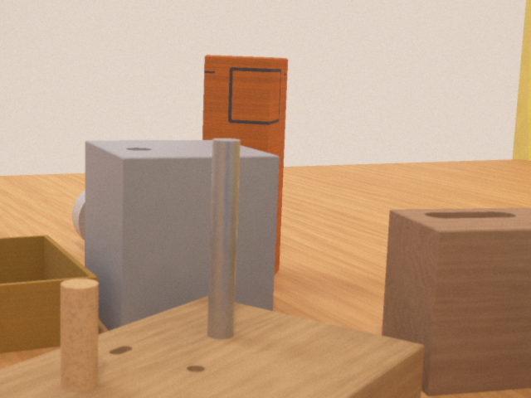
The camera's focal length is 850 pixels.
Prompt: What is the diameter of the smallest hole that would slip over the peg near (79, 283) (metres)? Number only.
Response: 0.01

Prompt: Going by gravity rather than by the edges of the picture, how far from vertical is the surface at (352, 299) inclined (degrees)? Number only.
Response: 90

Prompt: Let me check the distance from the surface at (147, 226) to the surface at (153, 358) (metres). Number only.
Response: 0.08

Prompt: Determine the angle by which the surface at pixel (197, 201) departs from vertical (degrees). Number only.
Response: 0

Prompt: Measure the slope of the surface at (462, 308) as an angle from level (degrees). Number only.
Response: 90

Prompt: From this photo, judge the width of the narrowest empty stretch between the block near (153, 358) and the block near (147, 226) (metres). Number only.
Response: 0.01

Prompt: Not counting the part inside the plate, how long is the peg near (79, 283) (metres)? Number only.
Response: 0.03

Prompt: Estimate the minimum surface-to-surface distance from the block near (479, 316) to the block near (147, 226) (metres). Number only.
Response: 0.05

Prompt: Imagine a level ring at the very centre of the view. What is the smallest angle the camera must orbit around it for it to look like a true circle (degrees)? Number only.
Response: 81

